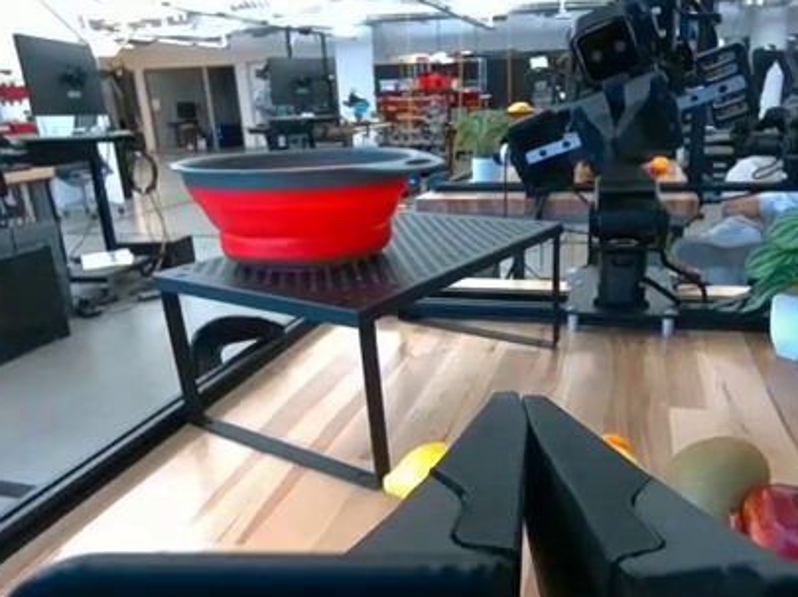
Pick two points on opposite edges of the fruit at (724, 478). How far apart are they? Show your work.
Real size: about 4.4 cm
Edges: (692, 444), (743, 499)
Size in the image = sqrt((743 - 692)^2 + (499 - 444)^2) = 75 px
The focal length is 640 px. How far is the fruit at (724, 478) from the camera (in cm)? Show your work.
Depth = focal length * real size / size in the image = 640 * 4.4 / 75 = 37.5 cm
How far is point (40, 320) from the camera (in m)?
3.426
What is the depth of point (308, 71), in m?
4.496
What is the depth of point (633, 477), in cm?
7.4
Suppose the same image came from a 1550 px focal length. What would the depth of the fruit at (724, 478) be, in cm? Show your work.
Depth = focal length * real size / size in the image = 1550 * 4.4 / 75 = 90.9 cm
